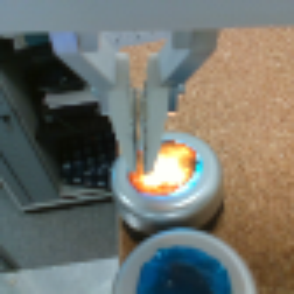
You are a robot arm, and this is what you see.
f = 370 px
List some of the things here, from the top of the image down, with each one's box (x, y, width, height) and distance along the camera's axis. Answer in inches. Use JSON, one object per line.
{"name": "silver metal burner", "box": [112, 133, 112, 101], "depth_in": 7.9}
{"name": "white cup", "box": [112, 228, 144, 66], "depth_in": 7.0}

